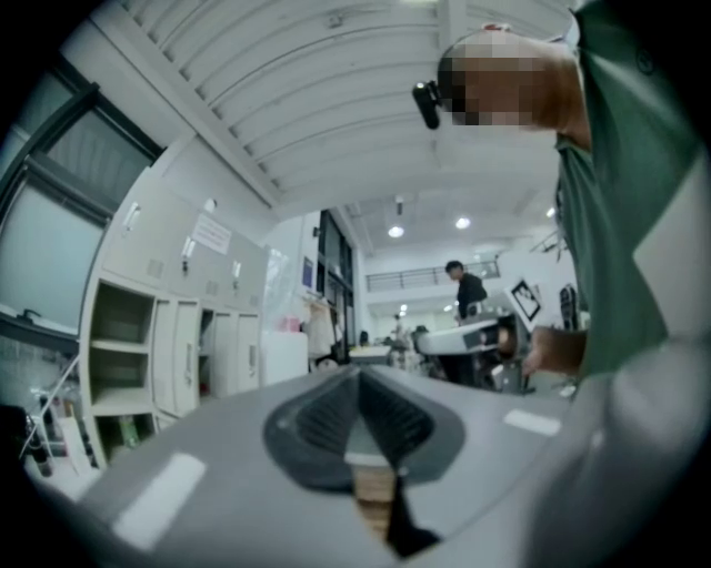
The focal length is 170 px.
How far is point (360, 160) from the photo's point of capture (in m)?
1.423

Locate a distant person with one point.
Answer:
(468, 294)

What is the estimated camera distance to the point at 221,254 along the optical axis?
728mm

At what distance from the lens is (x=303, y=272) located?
2.391 m

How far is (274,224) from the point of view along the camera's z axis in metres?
1.822

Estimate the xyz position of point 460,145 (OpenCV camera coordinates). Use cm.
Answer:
(91.8, -121.7, 108.5)

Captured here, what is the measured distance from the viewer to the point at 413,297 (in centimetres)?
628.2

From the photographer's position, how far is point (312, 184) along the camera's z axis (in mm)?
1648

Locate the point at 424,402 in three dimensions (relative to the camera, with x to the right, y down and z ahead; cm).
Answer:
(2.7, 4.6, 5.4)

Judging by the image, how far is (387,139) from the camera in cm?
122.1

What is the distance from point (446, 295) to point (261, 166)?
6.600 meters

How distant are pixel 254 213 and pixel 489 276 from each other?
25.484 ft

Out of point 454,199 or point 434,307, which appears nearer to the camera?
point 454,199

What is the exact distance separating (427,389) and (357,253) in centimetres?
655.1

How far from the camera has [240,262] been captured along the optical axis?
2.801 ft

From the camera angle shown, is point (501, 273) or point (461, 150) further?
point (501, 273)

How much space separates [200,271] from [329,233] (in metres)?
4.303

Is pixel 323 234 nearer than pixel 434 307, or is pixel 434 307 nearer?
pixel 323 234
